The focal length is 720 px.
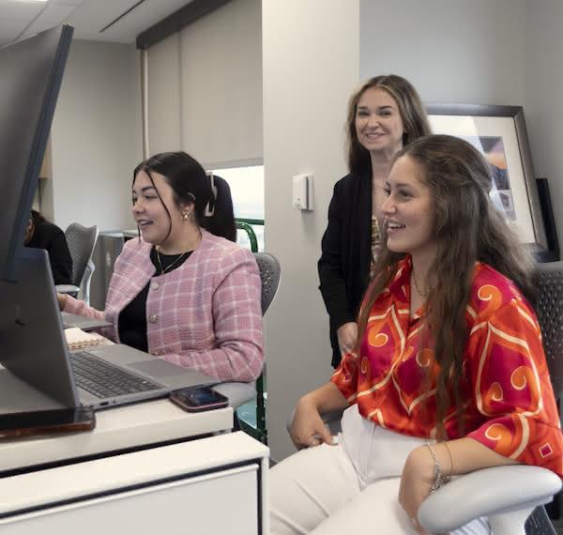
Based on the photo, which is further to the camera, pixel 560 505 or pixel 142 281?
pixel 560 505

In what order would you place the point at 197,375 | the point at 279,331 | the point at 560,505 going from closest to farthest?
the point at 197,375 → the point at 560,505 → the point at 279,331

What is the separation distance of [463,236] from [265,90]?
5.64 ft

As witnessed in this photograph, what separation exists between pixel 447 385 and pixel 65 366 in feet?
2.34

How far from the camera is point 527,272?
4.46 ft

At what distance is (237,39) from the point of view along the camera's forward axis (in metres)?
4.69

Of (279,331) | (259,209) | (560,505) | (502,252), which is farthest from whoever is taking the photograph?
(259,209)

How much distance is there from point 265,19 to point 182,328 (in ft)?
5.15

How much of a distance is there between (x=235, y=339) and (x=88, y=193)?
5218mm

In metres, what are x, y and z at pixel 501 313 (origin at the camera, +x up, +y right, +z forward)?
(-0.08, 0.38, 1.25)

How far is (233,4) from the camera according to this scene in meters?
4.70

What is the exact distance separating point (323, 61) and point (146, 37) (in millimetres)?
3856

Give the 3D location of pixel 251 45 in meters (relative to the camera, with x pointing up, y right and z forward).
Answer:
(1.41, -0.19, 4.55)

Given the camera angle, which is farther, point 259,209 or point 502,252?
point 259,209

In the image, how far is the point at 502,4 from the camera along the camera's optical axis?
254 cm

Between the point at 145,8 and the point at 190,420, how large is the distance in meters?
4.96

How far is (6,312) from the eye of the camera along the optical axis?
96cm

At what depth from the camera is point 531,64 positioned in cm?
255

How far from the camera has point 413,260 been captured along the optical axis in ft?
4.87

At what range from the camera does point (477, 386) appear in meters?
1.26

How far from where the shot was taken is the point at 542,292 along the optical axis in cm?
138

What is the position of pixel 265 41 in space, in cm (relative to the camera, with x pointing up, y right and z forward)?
(91, -7, 288)

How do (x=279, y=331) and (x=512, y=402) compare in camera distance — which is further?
(x=279, y=331)
